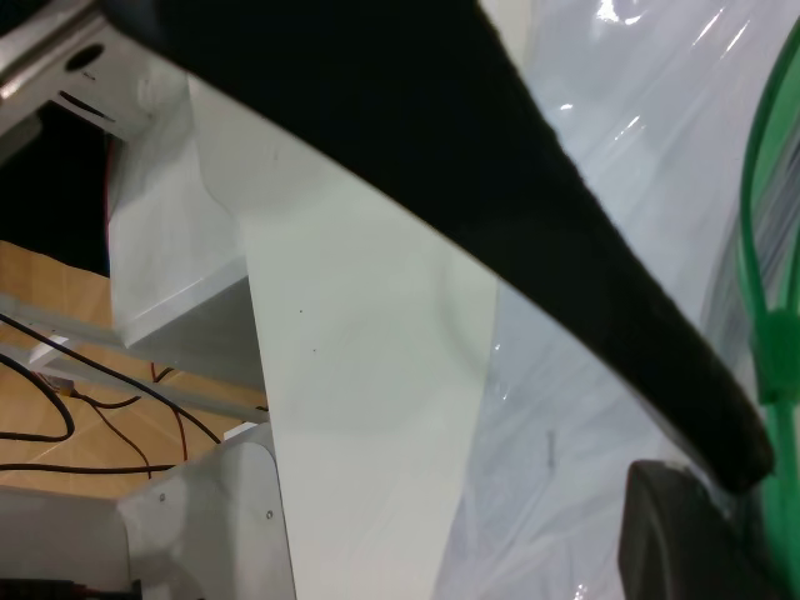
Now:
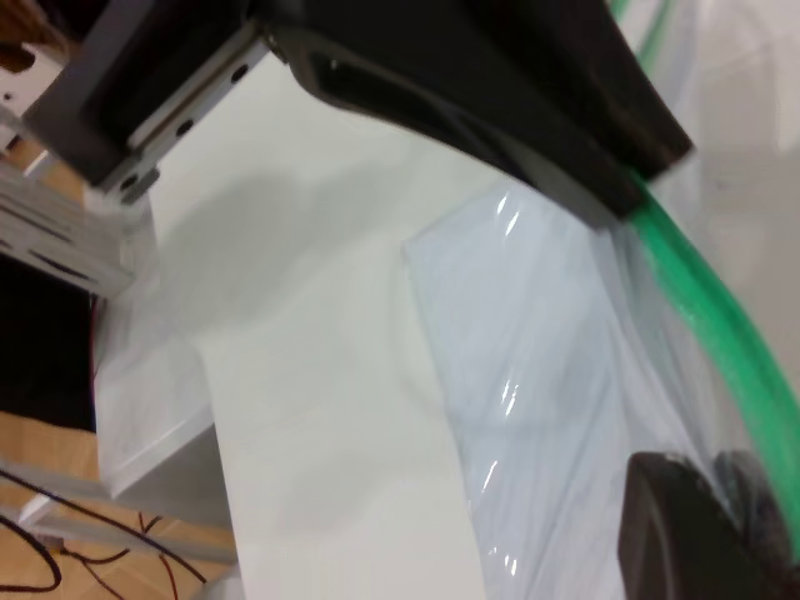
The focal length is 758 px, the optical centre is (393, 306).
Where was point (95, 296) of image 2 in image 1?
[111, 137]
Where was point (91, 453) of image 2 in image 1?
[102, 297]
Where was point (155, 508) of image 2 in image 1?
[169, 359]
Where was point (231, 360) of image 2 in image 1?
[279, 231]
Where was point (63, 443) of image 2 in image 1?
[72, 282]
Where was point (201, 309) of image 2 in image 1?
[246, 169]
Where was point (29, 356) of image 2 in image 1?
[41, 194]
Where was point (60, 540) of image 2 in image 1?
[70, 383]
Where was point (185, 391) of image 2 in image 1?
[205, 248]
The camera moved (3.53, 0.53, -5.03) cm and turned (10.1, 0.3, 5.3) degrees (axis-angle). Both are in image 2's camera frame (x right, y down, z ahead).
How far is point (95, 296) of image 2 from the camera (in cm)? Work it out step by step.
Same point in image 1: (111, 137)
Lens distortion: small
Corrected for the turn = (111, 137) rotated by (-10.1, -0.3, -5.3) degrees = (104, 299)
Parallax in x = 104 - 95 = 9 px, too small to triangulate
Depth ≈ 132.0 cm
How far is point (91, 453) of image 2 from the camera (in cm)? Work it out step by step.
Same point in image 1: (102, 297)
Lens distortion: small
Corrected for the turn = (102, 297) rotated by (-10.1, -0.3, -5.3) degrees = (99, 460)
Parallax in x = 99 - 91 = 8 px, too small to triangulate
Depth ≈ 198.4 cm
